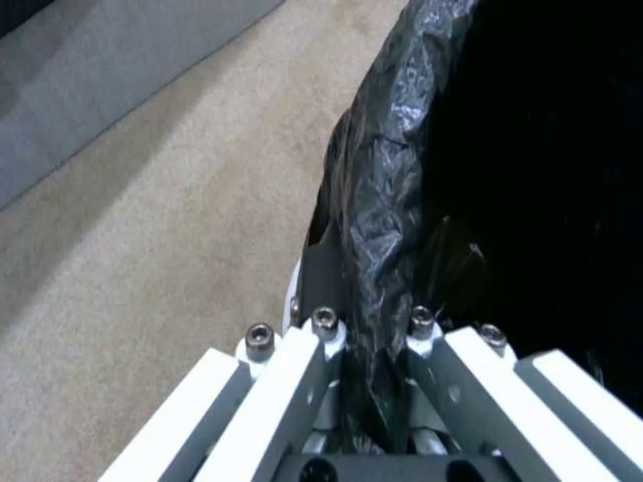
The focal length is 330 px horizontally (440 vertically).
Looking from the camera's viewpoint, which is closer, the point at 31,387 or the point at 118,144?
the point at 31,387

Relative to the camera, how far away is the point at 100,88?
503mm

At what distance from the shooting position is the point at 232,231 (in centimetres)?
50.0

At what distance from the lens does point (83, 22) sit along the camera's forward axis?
1.443ft

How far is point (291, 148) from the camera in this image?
0.578m

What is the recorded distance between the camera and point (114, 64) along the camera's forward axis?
50.2 centimetres

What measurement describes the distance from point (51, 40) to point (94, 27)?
0.055 metres

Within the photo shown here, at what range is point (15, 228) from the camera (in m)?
0.467

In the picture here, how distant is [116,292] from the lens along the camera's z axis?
44.6 centimetres

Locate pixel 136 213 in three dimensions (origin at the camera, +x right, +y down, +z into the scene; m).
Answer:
(-0.281, -0.033, 0.496)

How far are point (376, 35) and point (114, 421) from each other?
28.22 inches

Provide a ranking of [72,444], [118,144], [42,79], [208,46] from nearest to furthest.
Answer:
1. [72,444]
2. [42,79]
3. [118,144]
4. [208,46]

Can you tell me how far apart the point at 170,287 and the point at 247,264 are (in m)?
0.108

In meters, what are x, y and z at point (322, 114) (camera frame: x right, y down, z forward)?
(0.003, -0.181, 0.618)

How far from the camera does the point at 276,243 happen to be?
0.501m

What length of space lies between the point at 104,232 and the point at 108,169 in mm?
92

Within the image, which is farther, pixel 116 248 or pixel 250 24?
pixel 250 24

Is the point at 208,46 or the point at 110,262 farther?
the point at 208,46

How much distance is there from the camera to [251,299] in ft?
1.517

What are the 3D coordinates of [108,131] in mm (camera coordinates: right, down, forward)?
(-359, -141, 549)

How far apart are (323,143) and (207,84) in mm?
240

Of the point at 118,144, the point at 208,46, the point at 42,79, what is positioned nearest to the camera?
the point at 42,79

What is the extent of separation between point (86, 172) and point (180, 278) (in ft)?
0.719
